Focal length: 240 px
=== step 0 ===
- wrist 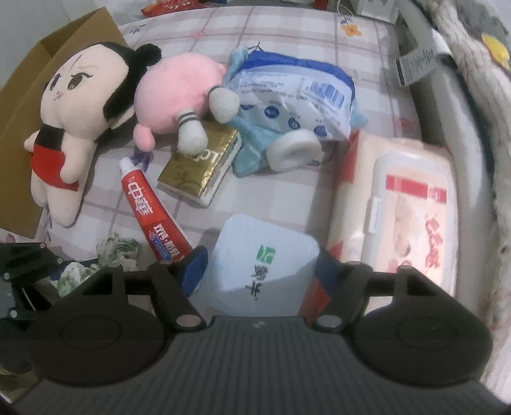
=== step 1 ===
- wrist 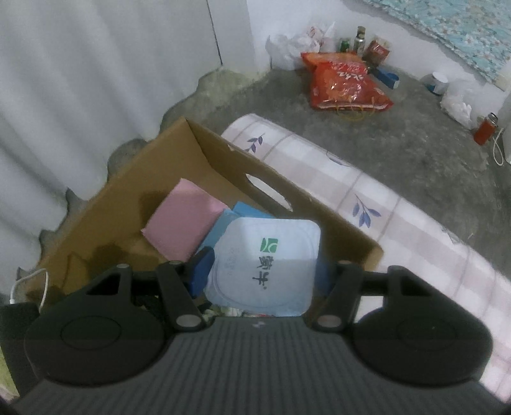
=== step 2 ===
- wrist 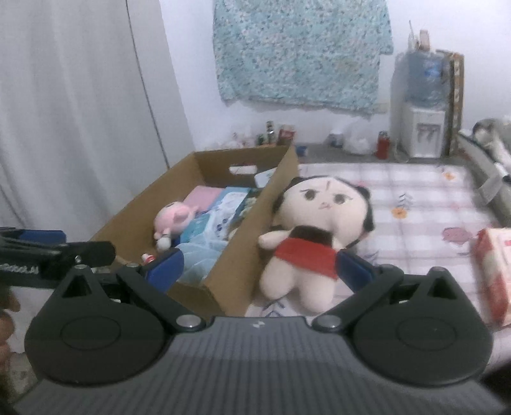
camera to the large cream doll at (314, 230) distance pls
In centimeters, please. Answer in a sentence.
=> The camera is separated from the large cream doll at (314, 230) by 31.8 cm.
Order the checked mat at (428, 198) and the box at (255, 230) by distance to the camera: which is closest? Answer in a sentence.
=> Comparing the checked mat at (428, 198) and the box at (255, 230), the smaller distance from the camera belongs to the box.
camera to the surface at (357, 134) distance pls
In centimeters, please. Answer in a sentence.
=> The surface at (357, 134) is at a depth of 173.1 cm.
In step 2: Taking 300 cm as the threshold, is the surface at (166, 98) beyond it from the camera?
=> No
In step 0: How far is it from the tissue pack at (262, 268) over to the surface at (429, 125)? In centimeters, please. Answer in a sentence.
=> As the crow flies, the tissue pack at (262, 268) to the surface at (429, 125) is 26.4 cm.
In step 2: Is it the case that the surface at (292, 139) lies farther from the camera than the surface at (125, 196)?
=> Yes
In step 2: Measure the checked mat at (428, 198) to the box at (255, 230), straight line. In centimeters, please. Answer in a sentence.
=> The 3D distance between the checked mat at (428, 198) and the box at (255, 230) comes to 40.9 cm.
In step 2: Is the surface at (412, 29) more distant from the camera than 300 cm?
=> No
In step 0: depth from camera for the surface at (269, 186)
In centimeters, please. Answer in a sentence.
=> Looking through the camera, the surface at (269, 186) is about 23.1 cm away.
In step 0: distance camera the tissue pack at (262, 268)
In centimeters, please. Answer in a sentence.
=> The camera is separated from the tissue pack at (262, 268) by 12.2 cm.
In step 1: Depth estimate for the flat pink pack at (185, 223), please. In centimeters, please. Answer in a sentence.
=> From where the picture was taken, the flat pink pack at (185, 223) is about 32.5 cm away.
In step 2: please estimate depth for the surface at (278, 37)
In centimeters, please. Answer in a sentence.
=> The image puts the surface at (278, 37) at a depth of 151.0 cm.
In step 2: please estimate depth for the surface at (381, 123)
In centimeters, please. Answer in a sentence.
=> The depth of the surface at (381, 123) is 164.6 cm.
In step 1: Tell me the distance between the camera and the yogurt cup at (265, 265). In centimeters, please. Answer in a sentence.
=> Measured from the camera, the yogurt cup at (265, 265) is 12.2 cm away.
